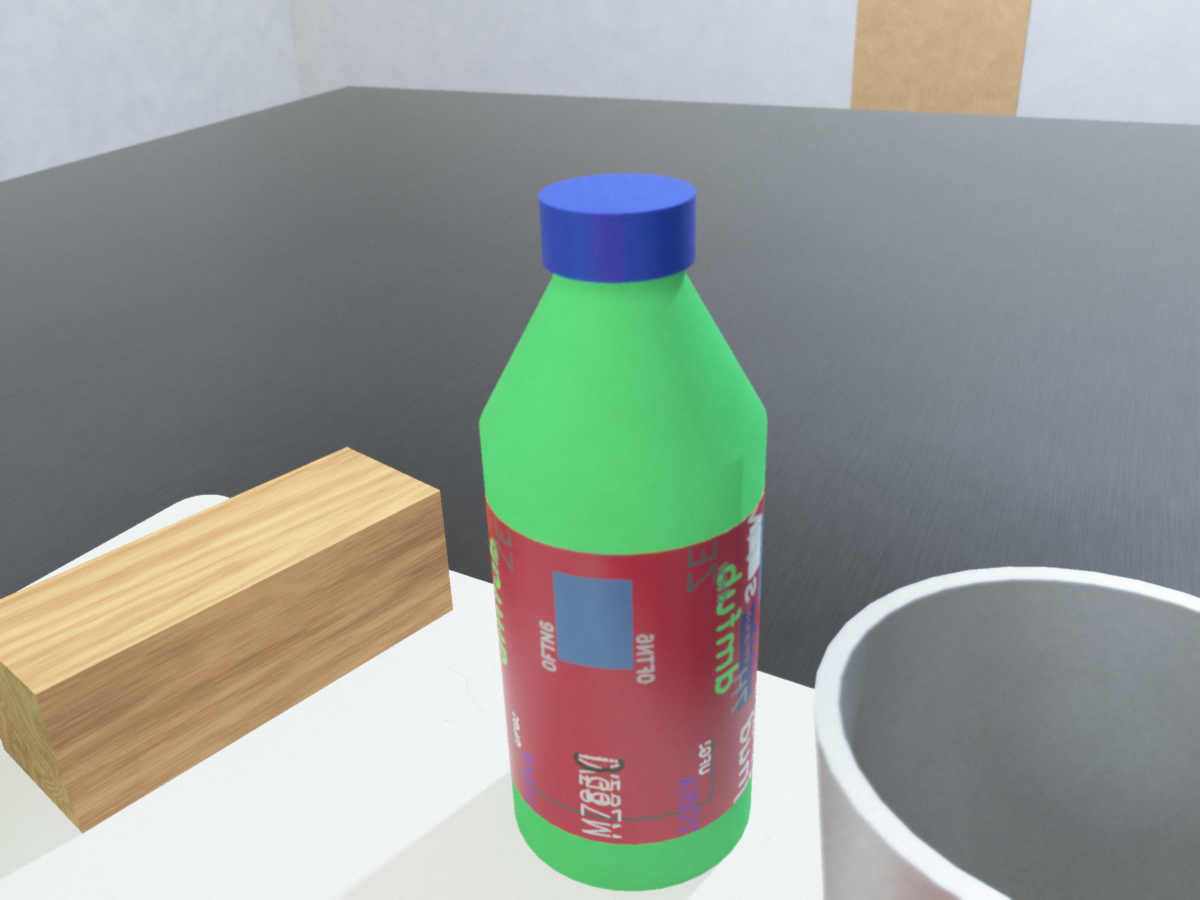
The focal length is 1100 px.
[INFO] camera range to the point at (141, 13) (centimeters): 339.5
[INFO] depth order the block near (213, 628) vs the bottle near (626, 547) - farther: block
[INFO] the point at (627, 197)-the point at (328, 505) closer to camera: point at (627, 197)
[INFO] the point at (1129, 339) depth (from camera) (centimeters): 54.1
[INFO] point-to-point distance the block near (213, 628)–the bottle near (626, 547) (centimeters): 13.3
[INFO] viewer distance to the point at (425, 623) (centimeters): 34.7
